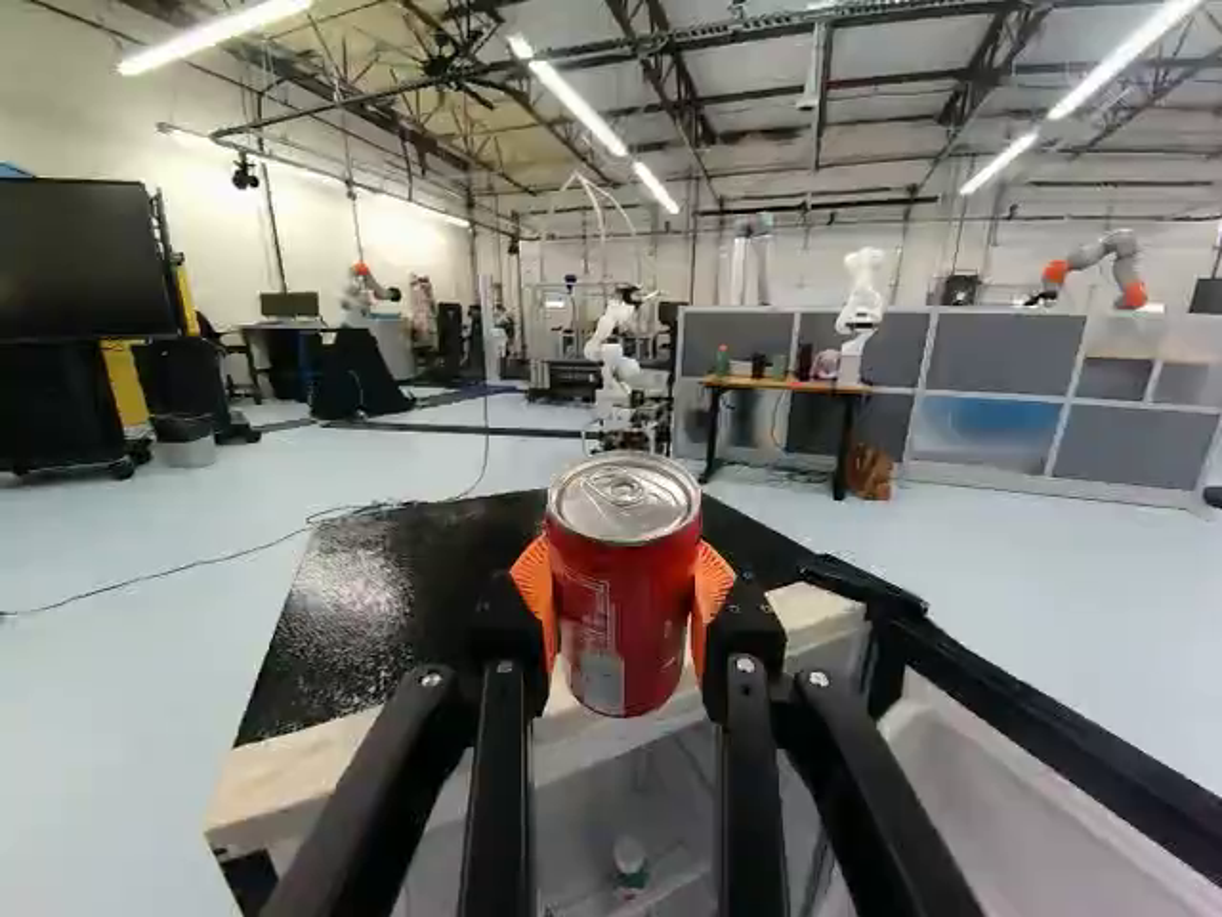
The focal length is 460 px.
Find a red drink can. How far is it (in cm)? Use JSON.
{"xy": [623, 640], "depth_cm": 17.5}
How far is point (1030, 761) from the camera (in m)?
0.27
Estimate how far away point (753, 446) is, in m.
3.66
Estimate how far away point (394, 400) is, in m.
5.46
